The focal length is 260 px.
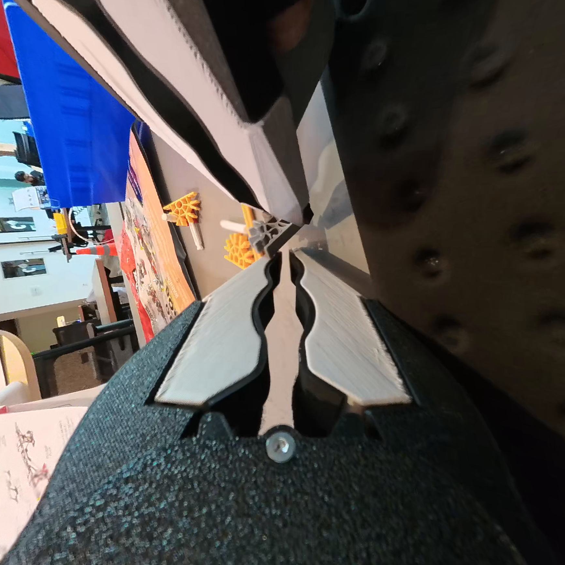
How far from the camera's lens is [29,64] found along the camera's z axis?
0.225m

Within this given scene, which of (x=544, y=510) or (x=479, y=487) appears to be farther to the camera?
(x=544, y=510)

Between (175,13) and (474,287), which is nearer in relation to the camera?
(175,13)

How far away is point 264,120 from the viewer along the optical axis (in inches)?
2.59

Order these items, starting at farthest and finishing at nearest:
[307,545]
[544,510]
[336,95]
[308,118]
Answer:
[308,118] > [336,95] > [544,510] > [307,545]

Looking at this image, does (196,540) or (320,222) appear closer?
(196,540)

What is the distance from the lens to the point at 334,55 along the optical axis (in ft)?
0.302

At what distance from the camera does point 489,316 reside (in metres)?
0.070

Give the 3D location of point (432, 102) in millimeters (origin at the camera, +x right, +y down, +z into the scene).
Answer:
(42, -50, 71)

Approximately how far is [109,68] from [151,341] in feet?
0.289

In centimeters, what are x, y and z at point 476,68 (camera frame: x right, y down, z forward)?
(4.8, -5.2, 6.3)

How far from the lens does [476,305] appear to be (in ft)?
0.237

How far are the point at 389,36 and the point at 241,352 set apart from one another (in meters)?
0.103

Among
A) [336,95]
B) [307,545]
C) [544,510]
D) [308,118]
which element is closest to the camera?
[307,545]

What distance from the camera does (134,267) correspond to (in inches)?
19.35

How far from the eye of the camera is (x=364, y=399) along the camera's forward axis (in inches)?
2.50

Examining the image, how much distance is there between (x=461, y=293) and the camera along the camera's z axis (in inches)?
2.94

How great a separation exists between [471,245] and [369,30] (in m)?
0.074

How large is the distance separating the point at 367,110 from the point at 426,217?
0.137 ft

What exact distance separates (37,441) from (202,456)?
0.804ft

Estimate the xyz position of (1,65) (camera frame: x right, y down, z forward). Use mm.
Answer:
(-1797, -1390, 1688)

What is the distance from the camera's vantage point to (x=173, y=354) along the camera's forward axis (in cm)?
7.6

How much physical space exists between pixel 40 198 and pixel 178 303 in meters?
4.751
